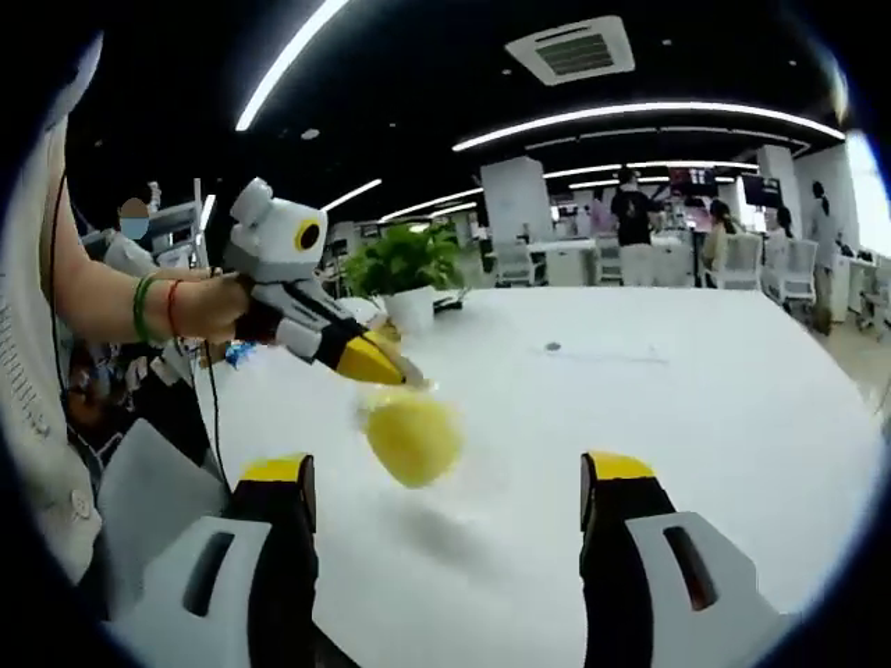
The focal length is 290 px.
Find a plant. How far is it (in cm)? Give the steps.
Pixel: (407, 260)
Edge pixels: (345, 265), (457, 252)
Size in the image = √((457 - 345)² + (265 - 252)²) = 113 px
Real size ≈ 34.0 cm
Distance = focal length × real size / size in the image = 290 × 34.0 / 113 = 87.3 cm
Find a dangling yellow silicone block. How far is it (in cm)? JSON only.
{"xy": [412, 432], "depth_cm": 20.8}
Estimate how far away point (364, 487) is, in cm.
30.2
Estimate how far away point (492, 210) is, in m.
5.511
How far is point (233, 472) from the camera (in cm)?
32.9
